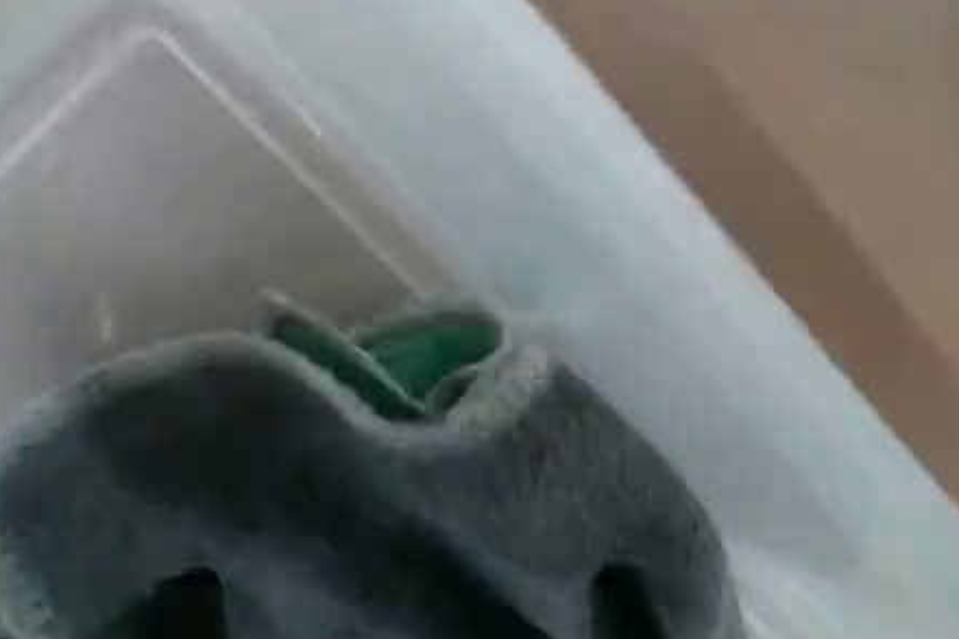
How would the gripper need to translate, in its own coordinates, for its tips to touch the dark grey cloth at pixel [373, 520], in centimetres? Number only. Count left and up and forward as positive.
(+0.6, +2.1, -1.9)
